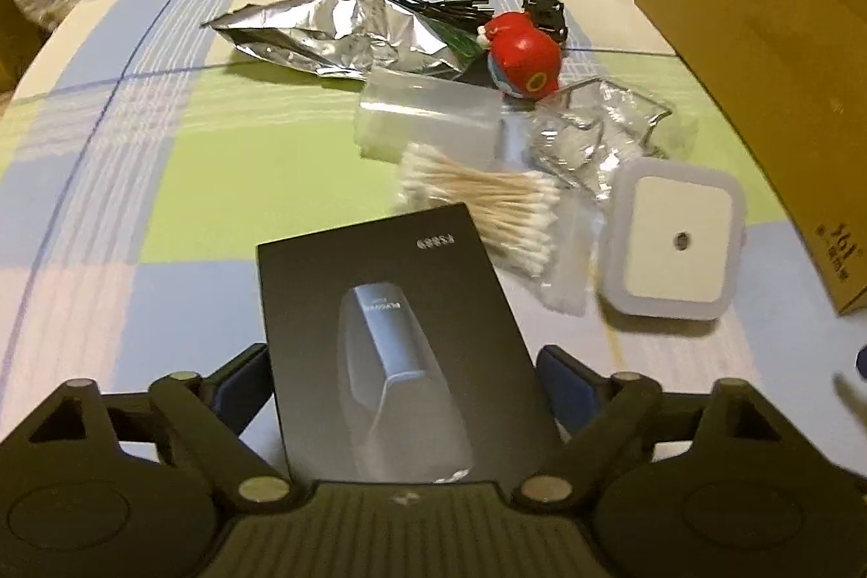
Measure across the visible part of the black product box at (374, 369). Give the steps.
Physical span ~ 7.2 cm
Edge pixels: (275, 390), (522, 340)
Span in the image = sqrt((522 - 275)**2 + (390 - 340)**2) = 252 px
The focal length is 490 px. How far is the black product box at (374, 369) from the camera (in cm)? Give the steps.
Depth = focal length * physical span / span in the image = 490 * 7.2 / 252 = 14.0 cm
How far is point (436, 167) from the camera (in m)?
0.219
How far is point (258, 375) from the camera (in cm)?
12.5
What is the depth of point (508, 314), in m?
0.140
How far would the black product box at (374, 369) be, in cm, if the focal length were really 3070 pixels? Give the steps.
Depth = focal length * physical span / span in the image = 3070 * 7.2 / 252 = 87.7 cm
